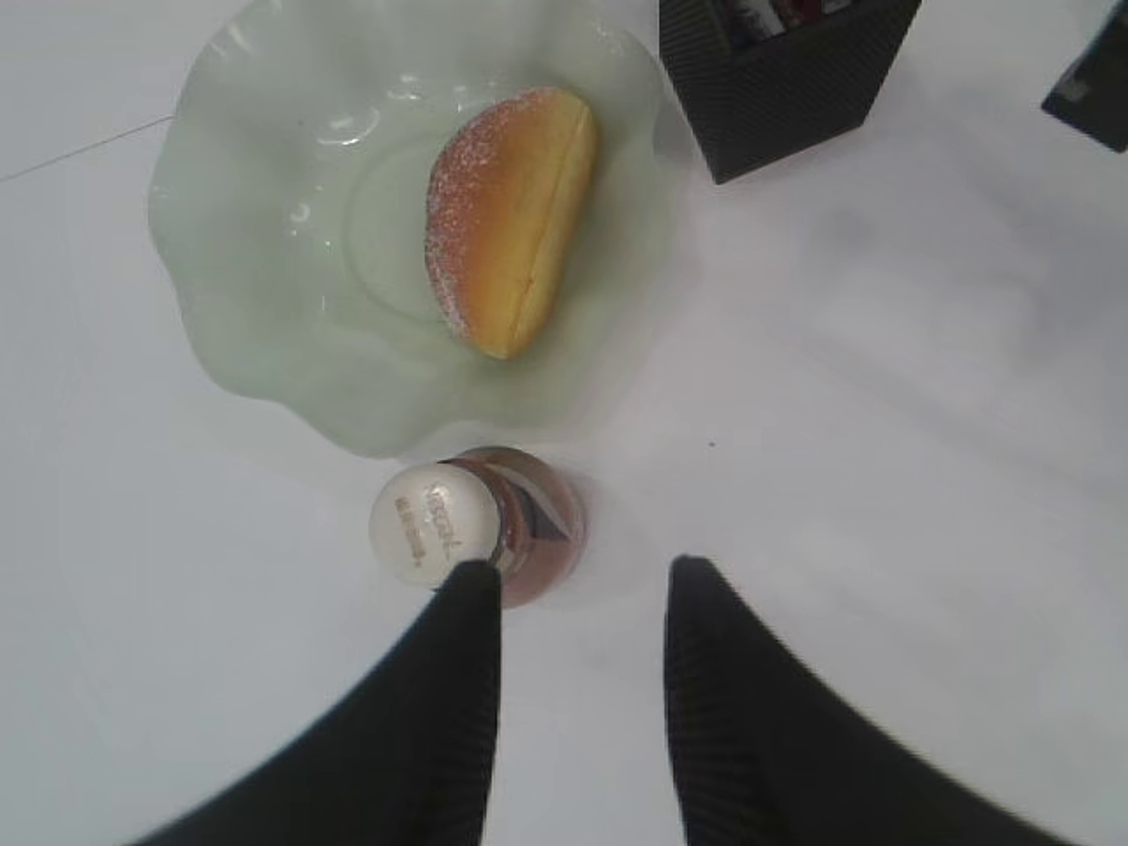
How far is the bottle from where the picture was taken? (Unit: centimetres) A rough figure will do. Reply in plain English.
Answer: It's about 23 cm away.
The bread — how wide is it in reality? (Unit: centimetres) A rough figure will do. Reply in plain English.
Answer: It measures about 6 cm.
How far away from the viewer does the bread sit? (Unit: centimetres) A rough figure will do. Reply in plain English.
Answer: 34 cm or so.
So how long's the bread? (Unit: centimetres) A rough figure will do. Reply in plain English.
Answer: My estimate is 11 cm.
